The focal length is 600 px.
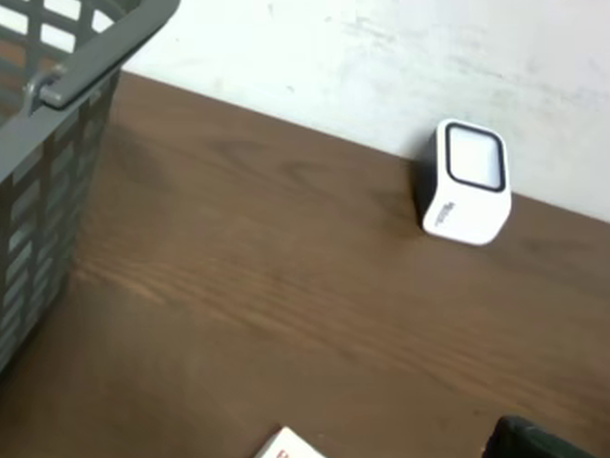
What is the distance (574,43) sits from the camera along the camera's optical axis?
70.2cm

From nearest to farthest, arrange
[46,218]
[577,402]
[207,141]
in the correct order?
[46,218]
[577,402]
[207,141]

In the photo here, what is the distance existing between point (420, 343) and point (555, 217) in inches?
13.33

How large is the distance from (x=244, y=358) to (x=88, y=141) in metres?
0.25

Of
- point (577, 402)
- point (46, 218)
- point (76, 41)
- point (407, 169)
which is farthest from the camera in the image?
point (407, 169)

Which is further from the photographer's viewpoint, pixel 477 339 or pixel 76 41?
pixel 477 339

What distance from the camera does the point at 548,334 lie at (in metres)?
0.65

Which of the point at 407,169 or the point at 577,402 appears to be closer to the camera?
the point at 577,402

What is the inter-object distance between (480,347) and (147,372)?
32.5 centimetres

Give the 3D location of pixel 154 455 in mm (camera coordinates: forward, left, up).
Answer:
(409, 107, -161)

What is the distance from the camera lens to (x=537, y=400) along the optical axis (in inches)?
22.85

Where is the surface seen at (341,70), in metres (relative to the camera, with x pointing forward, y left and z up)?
(0.733, -0.040, 0.189)

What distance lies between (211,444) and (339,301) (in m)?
0.20

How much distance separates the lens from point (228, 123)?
2.380 ft

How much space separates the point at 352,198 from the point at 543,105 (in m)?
0.25

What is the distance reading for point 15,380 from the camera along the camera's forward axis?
16.02 inches

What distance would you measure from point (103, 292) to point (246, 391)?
0.15 m

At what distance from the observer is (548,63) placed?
71.7 cm

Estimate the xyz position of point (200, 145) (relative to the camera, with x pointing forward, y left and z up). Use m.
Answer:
(0.678, 0.122, 0.096)

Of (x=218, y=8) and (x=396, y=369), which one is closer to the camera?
(x=396, y=369)

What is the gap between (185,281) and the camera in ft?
1.74

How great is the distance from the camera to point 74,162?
11.89 inches

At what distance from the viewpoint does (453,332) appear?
60.4 cm
